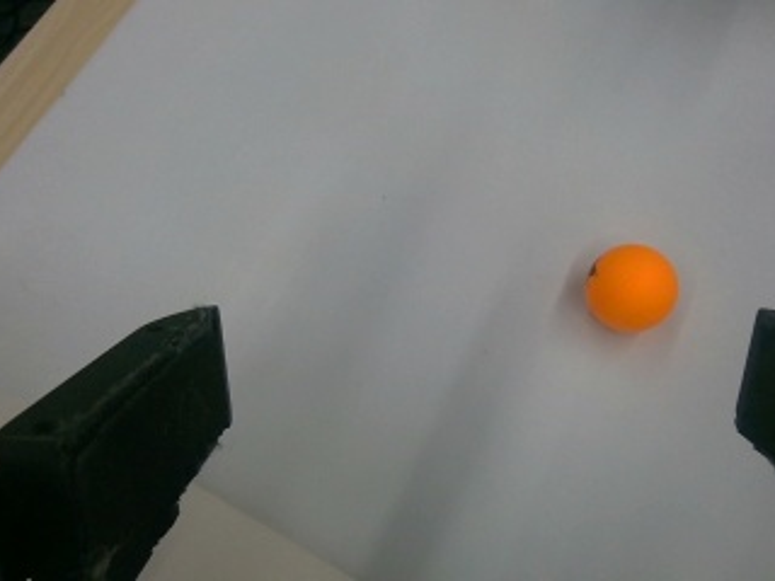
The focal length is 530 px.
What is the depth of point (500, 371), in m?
0.26
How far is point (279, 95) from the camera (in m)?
0.33
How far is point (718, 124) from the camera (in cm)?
29.0
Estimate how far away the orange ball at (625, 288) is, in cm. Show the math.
Actual size ~ 4.0 cm
Edges: (584, 288), (679, 288)
Size in the image = 679 - 584 = 95 px
Depth = focal length * actual size / size in the image = 530 * 4.0 / 95 = 22.3 cm
